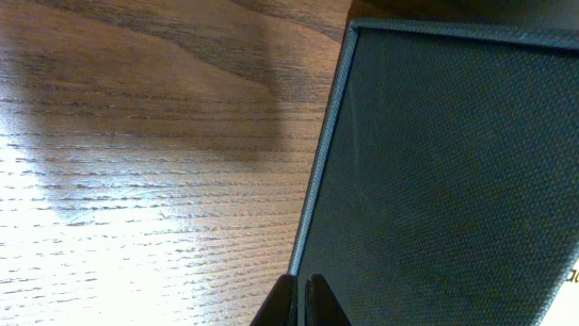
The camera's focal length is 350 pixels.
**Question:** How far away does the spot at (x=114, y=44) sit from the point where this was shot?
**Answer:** 8.5 centimetres.

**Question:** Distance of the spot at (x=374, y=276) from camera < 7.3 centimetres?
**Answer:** No.

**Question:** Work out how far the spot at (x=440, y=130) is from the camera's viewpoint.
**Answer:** 8.3 centimetres.

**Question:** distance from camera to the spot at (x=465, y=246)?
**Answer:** 7.7 centimetres.

